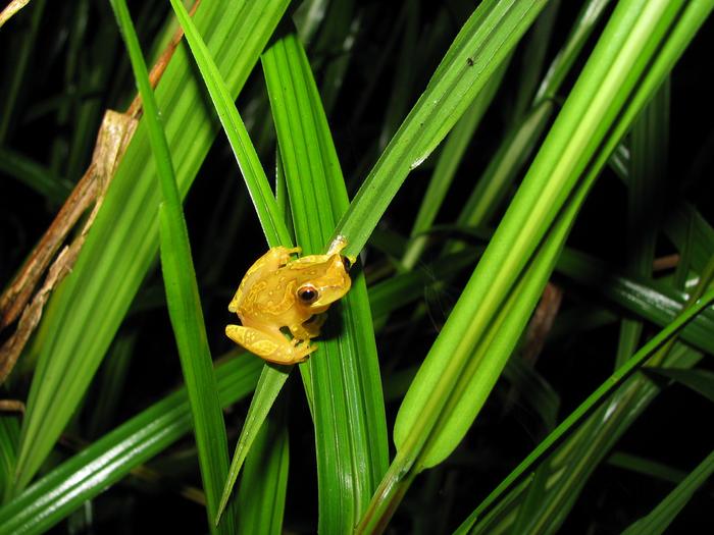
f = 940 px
> How much is the distance from the frog seen at (288, 301) to the broad green leaf seen at (348, 335)? Report lengths in cm. Roughly is fine. Just the number.
2
> what is distance of the broad green leaf seen at (348, 335) to the camera
Report lengths in cm. Roughly is fine. Just the number.
16
> I want to know how far the frog seen at (288, 301) is from the camera. Report lengths in cm. Roughly is fine. Just the number.
18
> Say the depth of the surface at (292, 117). Report lengths in cm. Roughly is fine. Just the number.
16
> dist the surface at (103, 310) to the surface at (53, 396)? Report lengths in cm. Roughly is fine. Just the number.
2
> Range to the surface at (53, 396)? Report lengths in cm. Roughly is fine. Just the number.
19
